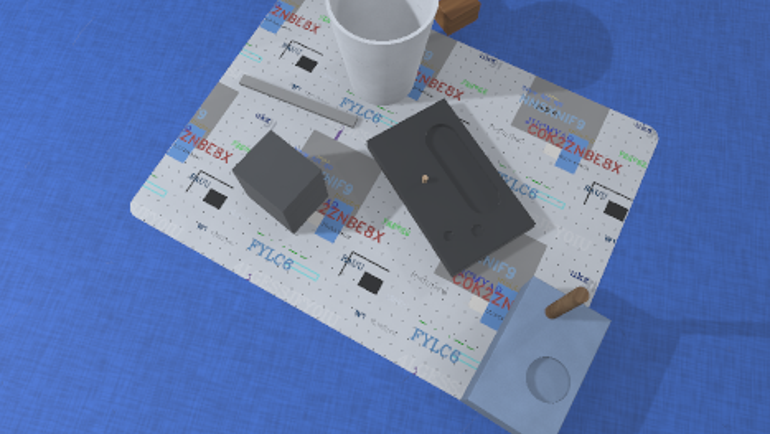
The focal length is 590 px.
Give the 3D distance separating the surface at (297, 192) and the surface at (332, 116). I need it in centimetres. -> 10.8
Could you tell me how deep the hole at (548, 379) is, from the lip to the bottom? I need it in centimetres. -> 0.5
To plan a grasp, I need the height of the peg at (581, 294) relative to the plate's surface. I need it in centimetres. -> 6.7
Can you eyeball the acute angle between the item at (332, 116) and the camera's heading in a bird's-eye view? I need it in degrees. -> 67
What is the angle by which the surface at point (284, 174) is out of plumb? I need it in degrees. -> 90
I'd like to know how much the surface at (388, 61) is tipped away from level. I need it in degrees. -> 83
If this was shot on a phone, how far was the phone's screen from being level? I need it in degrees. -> 18
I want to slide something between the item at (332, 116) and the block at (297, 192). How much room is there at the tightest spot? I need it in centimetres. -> 5.1
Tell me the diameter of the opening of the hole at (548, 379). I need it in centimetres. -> 3.0
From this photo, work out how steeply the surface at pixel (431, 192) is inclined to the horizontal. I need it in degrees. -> 1
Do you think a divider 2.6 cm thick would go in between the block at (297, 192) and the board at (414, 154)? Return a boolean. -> true
